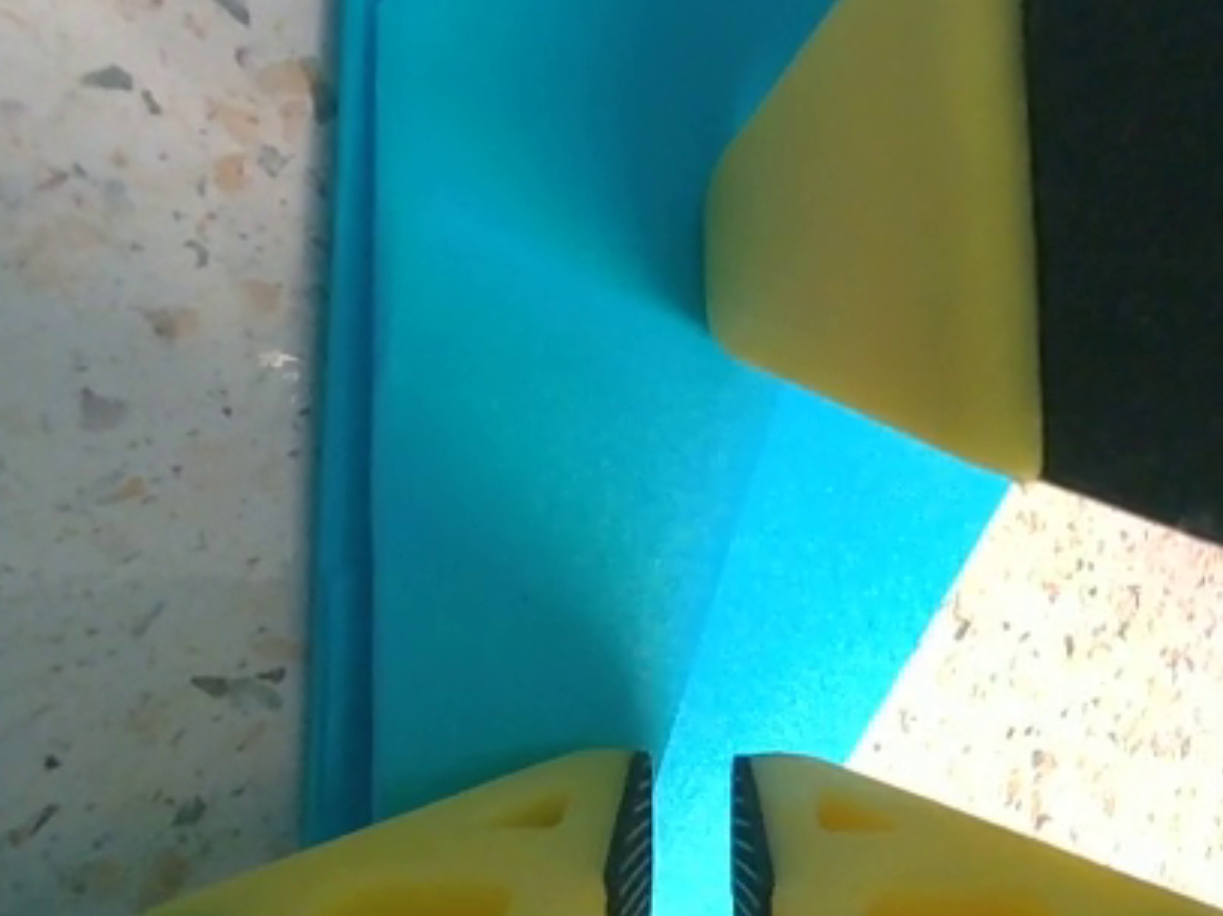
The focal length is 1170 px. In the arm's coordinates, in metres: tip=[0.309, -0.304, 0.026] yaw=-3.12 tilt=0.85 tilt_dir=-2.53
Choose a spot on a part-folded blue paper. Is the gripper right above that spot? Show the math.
Part-folded blue paper: at (527, 199)
Spot straight below the gripper: (573, 754)
Gap right in the picture ≈ -0.006 m
Gap up in the picture ≈ 0.048 m
Picture right, in the arm's axes = (cos(yaw), sin(yaw)) = (cos(-3.12), sin(-3.12)) = (-1.000, -0.022)
Picture up, in the arm's axes = (-sin(yaw), cos(yaw)) = (0.022, -1.000)
Move = gap right · picture right + gap up · picture up = -0.006 · (-1.000, -0.022) + 0.048 · (0.022, -1.000) = (0.007, -0.048) m
New position = tip + move = (0.309, -0.304) + (0.007, -0.048) = (0.316, -0.352) m
Length of the move = √(0.007² + (-0.048)²) = 0.049 m
Lined up (within 0.02 m)? 0.049 ≥ 0.02, so no
